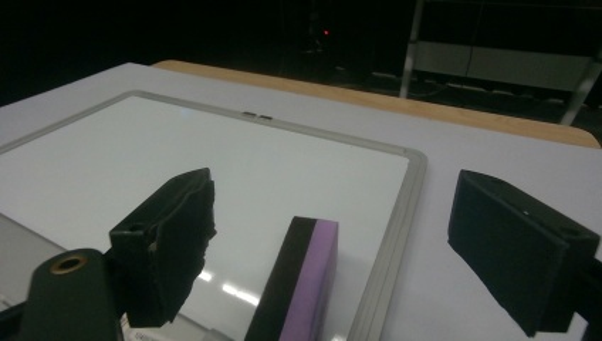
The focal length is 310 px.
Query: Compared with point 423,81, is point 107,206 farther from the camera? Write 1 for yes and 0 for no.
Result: 0
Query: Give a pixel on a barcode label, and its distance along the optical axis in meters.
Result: There isn't a barcode label in this view.
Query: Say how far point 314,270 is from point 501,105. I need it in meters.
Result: About 1.947 metres
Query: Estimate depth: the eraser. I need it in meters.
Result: About 0.157 metres
